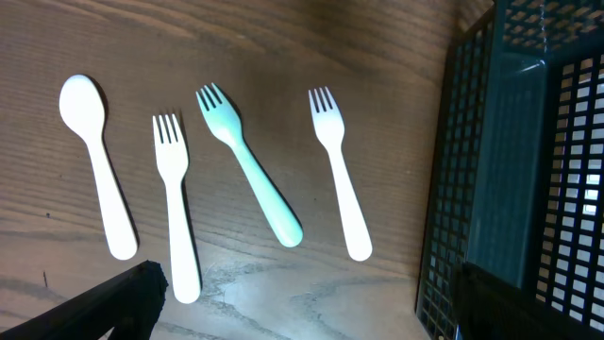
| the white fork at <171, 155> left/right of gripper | Left |
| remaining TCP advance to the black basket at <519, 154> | 19.7 centimetres |
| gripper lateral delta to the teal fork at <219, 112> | 7.1 centimetres left |
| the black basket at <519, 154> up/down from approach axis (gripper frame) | 4.1 centimetres down |
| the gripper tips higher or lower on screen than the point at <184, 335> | Higher |
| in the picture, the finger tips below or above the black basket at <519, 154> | Below |
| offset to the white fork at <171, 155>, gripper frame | 11.4 centimetres left, 3.1 centimetres down, 17.0 centimetres forward |
